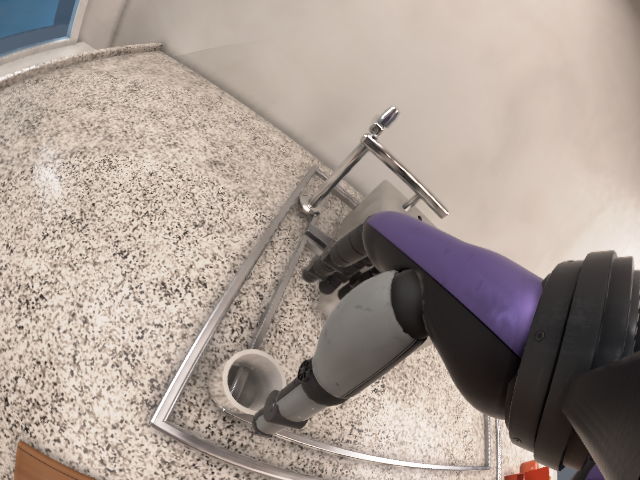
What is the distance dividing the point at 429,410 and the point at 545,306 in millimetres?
656

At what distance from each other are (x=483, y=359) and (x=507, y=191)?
3.373 ft

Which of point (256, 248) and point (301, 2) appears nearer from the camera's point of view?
point (256, 248)

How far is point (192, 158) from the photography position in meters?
0.543

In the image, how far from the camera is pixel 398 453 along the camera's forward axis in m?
0.397

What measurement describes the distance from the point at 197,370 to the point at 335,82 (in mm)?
875

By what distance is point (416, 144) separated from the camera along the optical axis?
32.26 inches

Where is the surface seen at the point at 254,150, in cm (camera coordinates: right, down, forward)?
(-19.4, -26.5, 71.8)

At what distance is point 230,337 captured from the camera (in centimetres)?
37.3

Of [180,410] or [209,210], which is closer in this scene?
[180,410]

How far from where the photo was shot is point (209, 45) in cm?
73.2

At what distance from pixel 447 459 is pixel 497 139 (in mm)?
1017

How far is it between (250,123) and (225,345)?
2.363ft

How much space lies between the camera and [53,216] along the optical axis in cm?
26.2

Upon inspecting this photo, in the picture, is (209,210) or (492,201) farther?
(492,201)

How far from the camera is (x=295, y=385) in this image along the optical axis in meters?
0.162

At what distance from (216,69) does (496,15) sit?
1.025 meters

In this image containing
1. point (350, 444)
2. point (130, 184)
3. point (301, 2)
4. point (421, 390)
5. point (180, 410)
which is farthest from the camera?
point (301, 2)

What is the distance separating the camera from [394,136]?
0.823m

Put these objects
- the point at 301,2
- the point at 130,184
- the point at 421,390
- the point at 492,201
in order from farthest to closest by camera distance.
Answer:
the point at 492,201 → the point at 301,2 → the point at 421,390 → the point at 130,184

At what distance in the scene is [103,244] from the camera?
1.021ft

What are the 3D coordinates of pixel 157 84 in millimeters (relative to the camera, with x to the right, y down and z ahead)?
(-528, -505, 615)

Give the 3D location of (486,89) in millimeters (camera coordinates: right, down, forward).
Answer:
(554, -501, 631)
